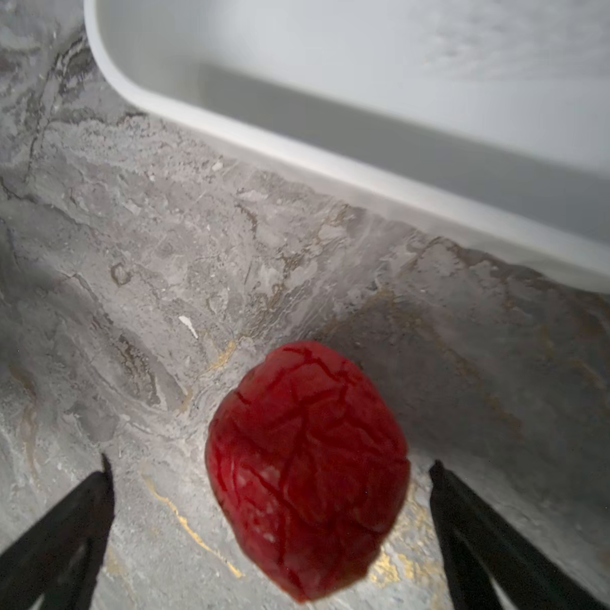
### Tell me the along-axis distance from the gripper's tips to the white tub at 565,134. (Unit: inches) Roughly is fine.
3

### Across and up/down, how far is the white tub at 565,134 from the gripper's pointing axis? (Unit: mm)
right 113 and up 82

